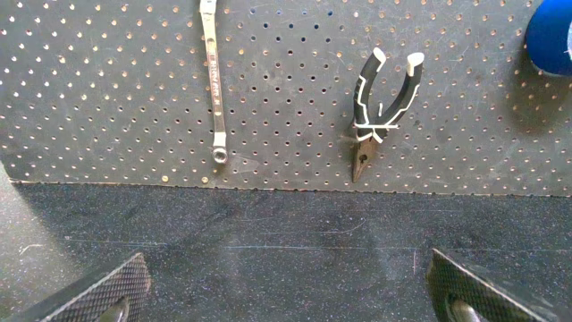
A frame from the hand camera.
Query: From the fingertips, how far forward (along the gripper axis) is the long wrench at (x=221, y=134)?
Result: Roughly 0.24 metres.
Query: Determine if the pegboard at (x=105, y=116) is positioned left of the end effector. True or false?
Result: True.
Query: if the hand moves 0.4 metres straight ahead, does it still fall short of the pegboard at (x=105, y=116)
True or false?
Result: False.
Query: Is the long wrench at (x=221, y=134) leftward or rightward of the gripper?
Result: Left.
